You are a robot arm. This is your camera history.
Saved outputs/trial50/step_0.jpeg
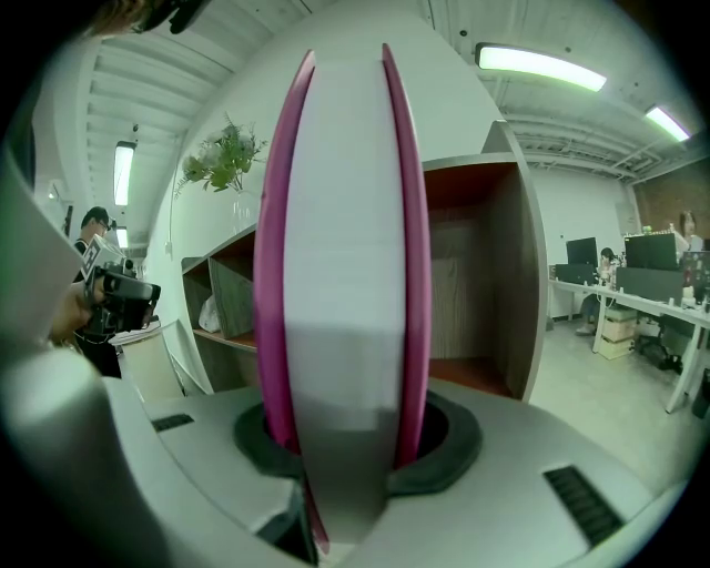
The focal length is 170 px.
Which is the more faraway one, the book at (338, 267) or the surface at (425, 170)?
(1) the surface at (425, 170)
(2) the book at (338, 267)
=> 1
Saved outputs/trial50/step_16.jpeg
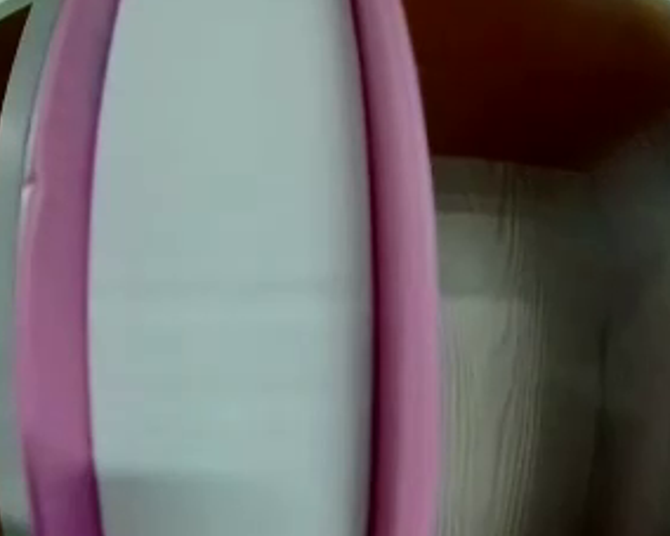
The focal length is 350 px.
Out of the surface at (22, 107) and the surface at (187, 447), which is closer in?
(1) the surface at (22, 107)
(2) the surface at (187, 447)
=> 2
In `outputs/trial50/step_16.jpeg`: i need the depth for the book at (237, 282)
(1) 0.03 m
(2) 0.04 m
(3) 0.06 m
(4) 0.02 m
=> 3
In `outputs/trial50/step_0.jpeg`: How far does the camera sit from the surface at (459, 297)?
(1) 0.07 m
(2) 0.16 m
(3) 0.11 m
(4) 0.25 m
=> 4
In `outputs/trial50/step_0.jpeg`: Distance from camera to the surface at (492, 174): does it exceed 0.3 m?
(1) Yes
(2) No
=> 2
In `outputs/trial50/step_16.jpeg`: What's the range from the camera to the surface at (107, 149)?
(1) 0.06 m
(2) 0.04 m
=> 1
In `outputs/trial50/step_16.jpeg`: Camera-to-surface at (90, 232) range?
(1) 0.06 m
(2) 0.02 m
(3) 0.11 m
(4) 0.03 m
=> 1
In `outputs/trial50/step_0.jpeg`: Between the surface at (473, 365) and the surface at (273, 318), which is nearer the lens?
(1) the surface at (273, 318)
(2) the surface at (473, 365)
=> 1
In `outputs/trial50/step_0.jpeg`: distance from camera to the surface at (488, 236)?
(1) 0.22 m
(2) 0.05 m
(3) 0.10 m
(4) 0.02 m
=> 1
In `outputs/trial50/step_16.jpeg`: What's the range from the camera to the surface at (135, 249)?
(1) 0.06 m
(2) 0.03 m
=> 1
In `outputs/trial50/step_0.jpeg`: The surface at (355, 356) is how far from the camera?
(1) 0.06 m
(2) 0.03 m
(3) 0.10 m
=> 1
